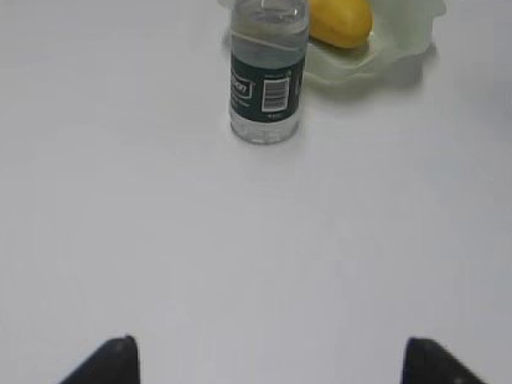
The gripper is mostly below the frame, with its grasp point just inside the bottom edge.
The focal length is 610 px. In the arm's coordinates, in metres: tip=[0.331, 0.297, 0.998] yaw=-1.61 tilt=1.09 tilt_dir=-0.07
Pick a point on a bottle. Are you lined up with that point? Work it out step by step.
Bottle: at (270, 16)
Going straight down, the gripper lands: below the image
Offset right in the image ≈ 0.012 m
Offset up in the image ≈ 0.323 m
Image right, in the arm's axes = (cos(yaw), sin(yaw)) = (cos(-1.61), sin(-1.61)) = (-0.039, -0.999)
Image up, in the arm's axes = (-sin(yaw), cos(yaw)) = (0.999, -0.039)
Move = offset right * image right + offset up * image up = 0.012 * (-0.039, -0.999) + 0.323 * (0.999, -0.039) = (0.322, -0.025) m
Target = tip + move = (0.331, 0.297) + (0.322, -0.025) = (0.653, 0.272) m
Distance to move = sqrt(0.322^2 + (-0.025)^2) = 0.323 m
Lined up (within 0.02 m)? 0.323 >= 0.02, so no
